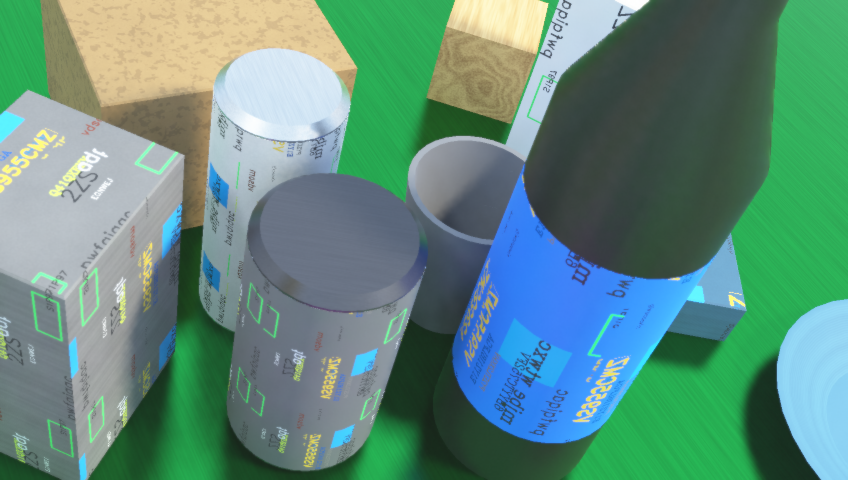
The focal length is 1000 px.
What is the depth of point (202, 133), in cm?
45.8
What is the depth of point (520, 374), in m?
0.39
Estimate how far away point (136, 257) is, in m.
0.36
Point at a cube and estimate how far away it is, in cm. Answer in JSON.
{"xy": [487, 55], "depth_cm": 57.9}
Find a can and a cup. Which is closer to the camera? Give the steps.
Can: at (320, 317), depth: about 34.5 cm
Cup: at (467, 205), depth: about 49.7 cm
Depths: 34.5 < 49.7
Closer: can
